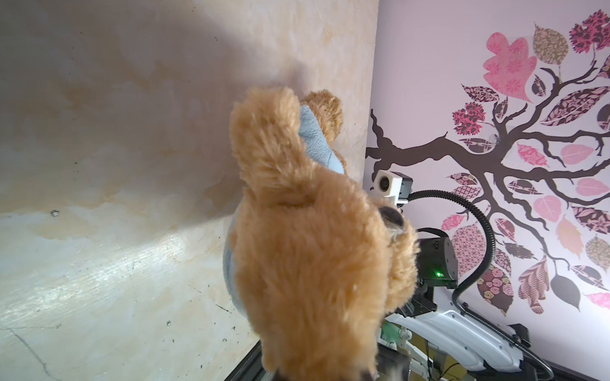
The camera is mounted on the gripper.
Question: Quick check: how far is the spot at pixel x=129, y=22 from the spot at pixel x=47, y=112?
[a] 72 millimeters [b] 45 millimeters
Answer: a

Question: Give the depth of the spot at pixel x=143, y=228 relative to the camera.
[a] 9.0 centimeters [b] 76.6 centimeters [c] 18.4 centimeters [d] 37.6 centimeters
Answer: c

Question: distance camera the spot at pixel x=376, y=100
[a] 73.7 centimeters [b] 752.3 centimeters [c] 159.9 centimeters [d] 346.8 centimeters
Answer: a

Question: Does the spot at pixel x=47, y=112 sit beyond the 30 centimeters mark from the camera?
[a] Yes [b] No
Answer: b

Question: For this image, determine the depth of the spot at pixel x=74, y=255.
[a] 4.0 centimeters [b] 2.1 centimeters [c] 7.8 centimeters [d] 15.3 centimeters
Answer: d

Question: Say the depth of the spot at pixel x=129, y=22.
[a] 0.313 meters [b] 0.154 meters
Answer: b

